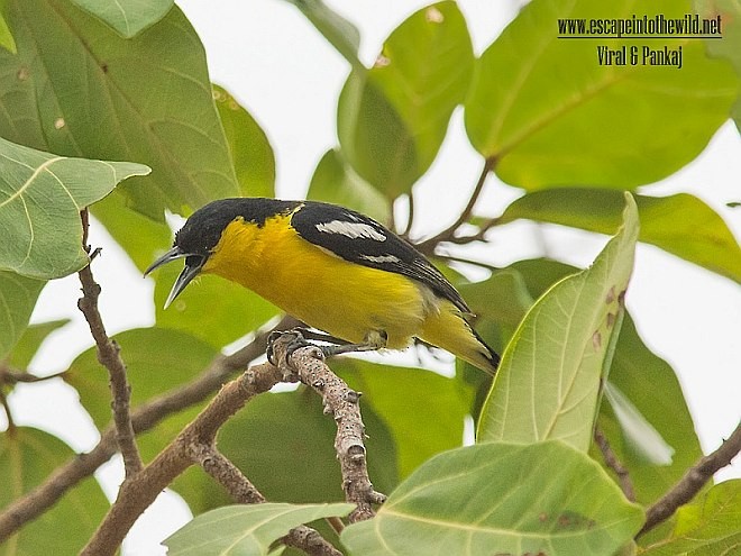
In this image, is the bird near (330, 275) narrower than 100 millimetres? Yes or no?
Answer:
Yes
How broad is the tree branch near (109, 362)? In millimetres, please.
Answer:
6 millimetres
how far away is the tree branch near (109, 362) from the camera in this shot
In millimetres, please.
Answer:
461 millimetres
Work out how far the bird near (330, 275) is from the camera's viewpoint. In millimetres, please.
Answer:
620 millimetres
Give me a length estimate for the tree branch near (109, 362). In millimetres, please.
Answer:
79 millimetres
